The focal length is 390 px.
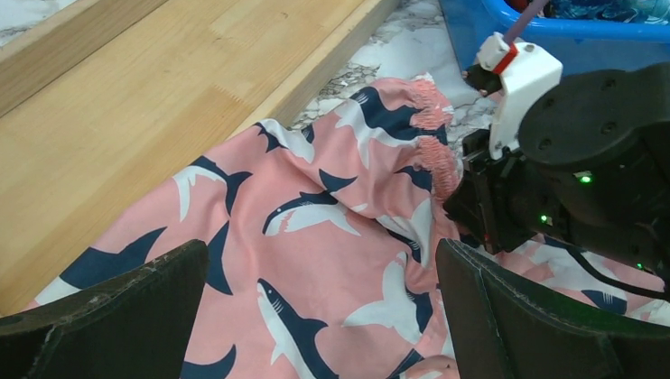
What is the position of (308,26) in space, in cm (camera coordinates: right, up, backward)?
(-3.3, 20.2, -48.8)

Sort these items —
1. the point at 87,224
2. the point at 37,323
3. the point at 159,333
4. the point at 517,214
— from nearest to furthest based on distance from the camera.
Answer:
the point at 37,323
the point at 159,333
the point at 517,214
the point at 87,224

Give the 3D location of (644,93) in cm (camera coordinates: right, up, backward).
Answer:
(13.3, 4.1, -16.4)

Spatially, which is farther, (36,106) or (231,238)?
(36,106)

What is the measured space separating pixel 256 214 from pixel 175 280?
0.719 feet

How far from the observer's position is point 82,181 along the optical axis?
0.366 metres

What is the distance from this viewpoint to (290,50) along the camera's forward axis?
1.532ft

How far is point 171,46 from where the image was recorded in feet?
1.470

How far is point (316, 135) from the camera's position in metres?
0.350

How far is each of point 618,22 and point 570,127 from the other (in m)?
0.309

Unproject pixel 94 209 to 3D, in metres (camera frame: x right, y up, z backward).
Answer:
(-0.218, -0.019, -0.355)

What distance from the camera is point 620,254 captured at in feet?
0.702

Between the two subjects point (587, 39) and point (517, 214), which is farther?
point (587, 39)

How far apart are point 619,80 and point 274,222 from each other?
9.83 inches

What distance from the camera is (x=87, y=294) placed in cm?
9.2

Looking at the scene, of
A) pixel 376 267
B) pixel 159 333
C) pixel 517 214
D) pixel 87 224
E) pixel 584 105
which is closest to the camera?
pixel 159 333

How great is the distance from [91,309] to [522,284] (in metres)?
0.098

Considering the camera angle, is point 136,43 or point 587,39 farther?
point 136,43

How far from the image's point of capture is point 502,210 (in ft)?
0.957

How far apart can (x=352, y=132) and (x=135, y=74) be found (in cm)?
25.3

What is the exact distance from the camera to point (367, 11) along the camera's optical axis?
1.466 feet

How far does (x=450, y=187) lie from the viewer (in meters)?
0.351

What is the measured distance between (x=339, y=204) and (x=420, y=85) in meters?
0.135
